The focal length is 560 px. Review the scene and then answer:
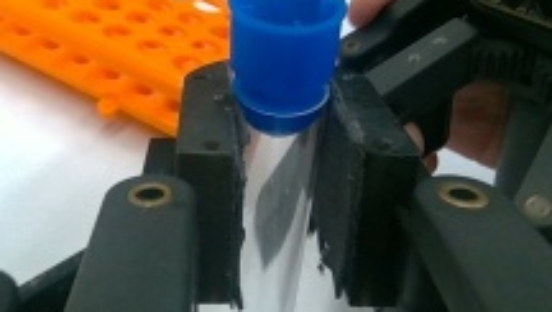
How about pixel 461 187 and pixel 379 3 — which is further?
pixel 379 3

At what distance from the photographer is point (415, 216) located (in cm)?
7.8

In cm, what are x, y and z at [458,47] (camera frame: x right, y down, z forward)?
(5.1, -3.1, 16.0)

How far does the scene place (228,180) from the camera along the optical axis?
82mm

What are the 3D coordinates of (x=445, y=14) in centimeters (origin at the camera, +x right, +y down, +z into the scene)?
(5.2, -4.4, 17.5)

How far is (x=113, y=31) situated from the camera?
30.0cm

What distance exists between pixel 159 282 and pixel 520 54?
5.34 inches

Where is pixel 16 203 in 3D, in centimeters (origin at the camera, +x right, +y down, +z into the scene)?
(-12.4, 2.3, 25.6)

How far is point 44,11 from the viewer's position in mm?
291

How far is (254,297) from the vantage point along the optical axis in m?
0.116

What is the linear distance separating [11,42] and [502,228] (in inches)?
12.23

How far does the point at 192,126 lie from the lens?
0.284 feet

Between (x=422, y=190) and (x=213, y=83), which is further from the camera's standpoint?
(x=213, y=83)

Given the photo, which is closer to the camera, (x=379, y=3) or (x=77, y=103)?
(x=379, y=3)

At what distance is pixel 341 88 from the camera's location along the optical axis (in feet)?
0.332

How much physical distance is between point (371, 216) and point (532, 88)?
3.93 inches

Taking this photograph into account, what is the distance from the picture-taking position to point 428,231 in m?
0.074

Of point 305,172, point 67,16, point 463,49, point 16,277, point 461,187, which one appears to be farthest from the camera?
point 67,16

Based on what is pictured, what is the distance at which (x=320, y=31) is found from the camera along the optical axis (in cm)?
8.6

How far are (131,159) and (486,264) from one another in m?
0.252

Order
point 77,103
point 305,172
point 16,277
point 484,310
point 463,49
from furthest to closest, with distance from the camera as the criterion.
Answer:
point 77,103
point 16,277
point 463,49
point 305,172
point 484,310

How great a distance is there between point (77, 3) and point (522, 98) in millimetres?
242

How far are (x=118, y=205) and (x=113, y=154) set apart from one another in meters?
0.235
